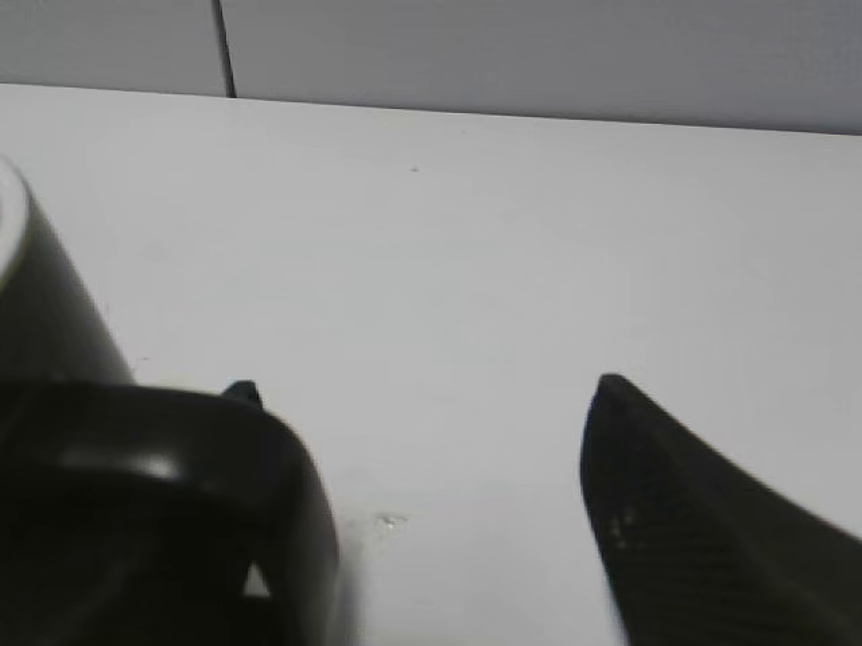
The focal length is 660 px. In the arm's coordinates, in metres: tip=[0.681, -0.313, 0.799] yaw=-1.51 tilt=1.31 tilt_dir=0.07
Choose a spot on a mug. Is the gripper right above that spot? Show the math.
Mug: at (47, 316)
Spot straight below the gripper: (428, 543)
Offset right in the picture ≈ -0.042 m
Offset up in the picture ≈ -0.020 m (measured parallel to the ground, though from here the point appears above the landing spot)
Picture right, in the arm's axes = (cos(yaw), sin(yaw)) = (cos(-1.51), sin(-1.51)) = (0.061, -0.998)
Picture up, in the arm's axes = (-sin(yaw), cos(yaw)) = (0.998, 0.061)
Move = offset right * picture right + offset up * picture up = -0.042 * (0.061, -0.998) + (-0.020) * (0.998, 0.061) = (-0.023, 0.041) m
New position = tip + move = (0.681, -0.313) + (-0.023, 0.041) = (0.658, -0.272) m
Length of the move = sqrt((-0.023)^2 + 0.041^2) = 0.047 m
Lined up (within 0.02 m)? 0.047 >= 0.02, so no
